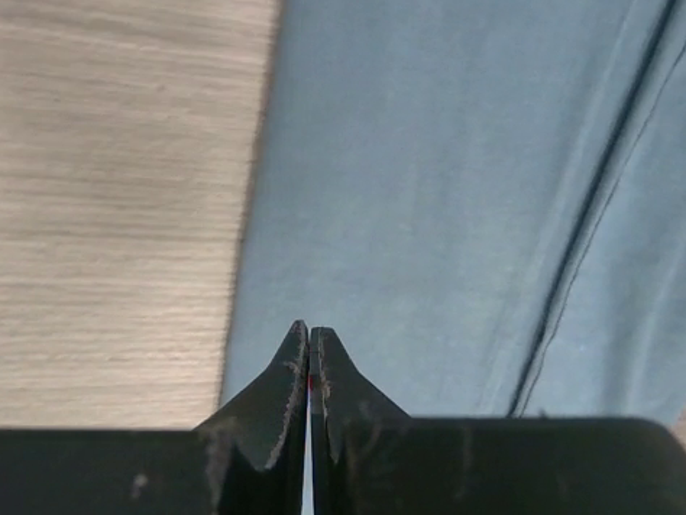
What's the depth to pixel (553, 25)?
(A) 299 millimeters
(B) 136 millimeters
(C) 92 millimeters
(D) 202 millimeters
D
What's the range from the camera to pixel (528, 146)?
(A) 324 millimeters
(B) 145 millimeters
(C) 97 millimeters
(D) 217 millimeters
D
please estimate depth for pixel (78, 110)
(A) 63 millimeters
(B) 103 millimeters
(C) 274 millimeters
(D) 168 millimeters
D
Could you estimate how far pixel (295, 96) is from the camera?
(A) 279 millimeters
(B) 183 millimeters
B
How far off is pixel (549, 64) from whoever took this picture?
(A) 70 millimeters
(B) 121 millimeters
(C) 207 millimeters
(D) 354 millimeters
C
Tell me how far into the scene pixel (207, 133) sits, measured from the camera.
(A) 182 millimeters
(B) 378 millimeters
A
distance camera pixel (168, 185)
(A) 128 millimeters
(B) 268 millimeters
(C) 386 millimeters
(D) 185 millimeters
D
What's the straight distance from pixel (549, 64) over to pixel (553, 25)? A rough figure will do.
13 millimeters
